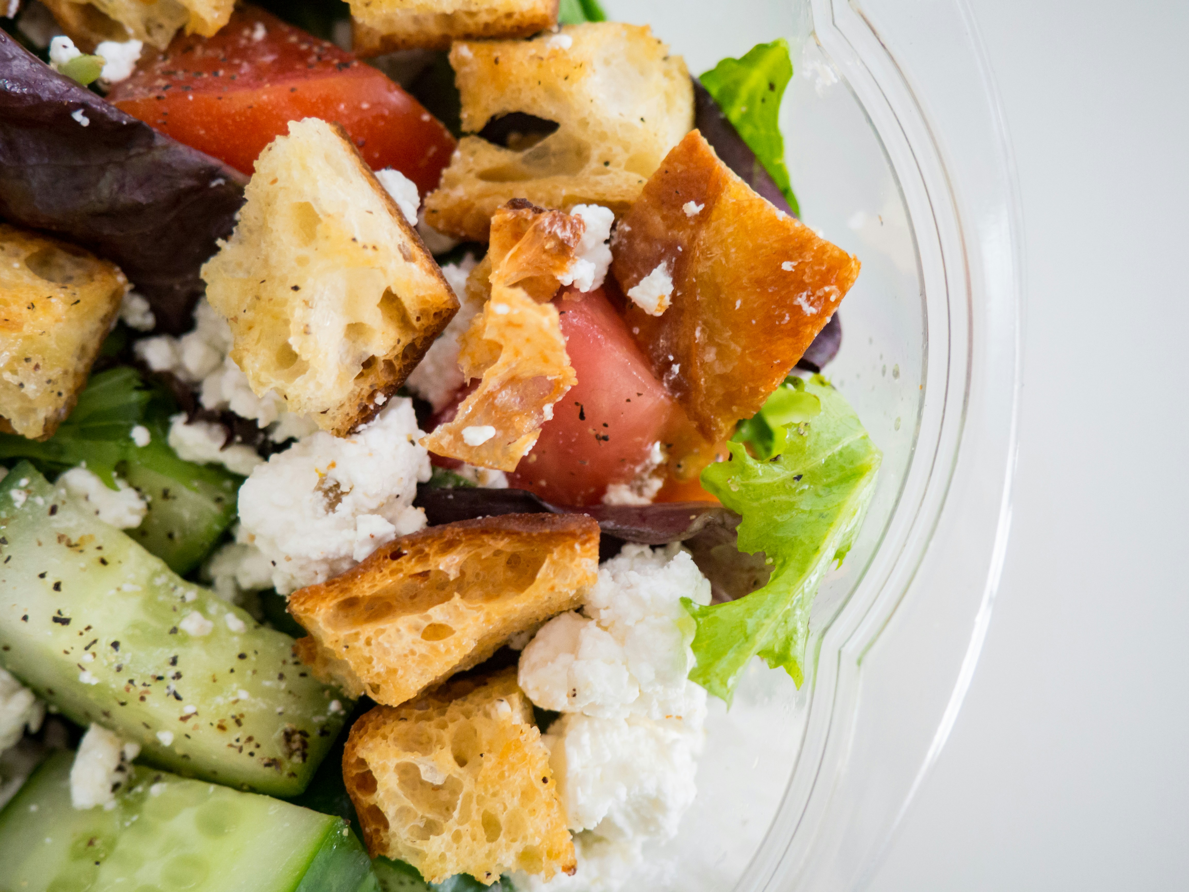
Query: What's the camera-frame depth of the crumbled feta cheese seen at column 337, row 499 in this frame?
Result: 11.1 centimetres
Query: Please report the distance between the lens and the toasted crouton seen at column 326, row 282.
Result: 10.4 centimetres
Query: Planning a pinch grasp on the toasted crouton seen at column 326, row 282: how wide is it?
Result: 2.9 centimetres
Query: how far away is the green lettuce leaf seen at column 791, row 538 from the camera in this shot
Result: 11.3 centimetres
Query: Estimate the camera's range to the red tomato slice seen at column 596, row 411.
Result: 11.3 centimetres
